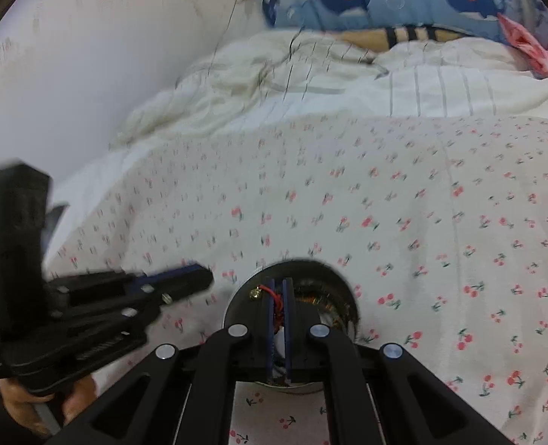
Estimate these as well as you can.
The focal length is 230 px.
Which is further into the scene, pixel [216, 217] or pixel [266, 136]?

pixel [266, 136]

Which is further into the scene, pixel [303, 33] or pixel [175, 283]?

pixel [303, 33]

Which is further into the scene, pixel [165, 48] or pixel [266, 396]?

pixel [165, 48]

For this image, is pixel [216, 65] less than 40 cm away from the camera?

No

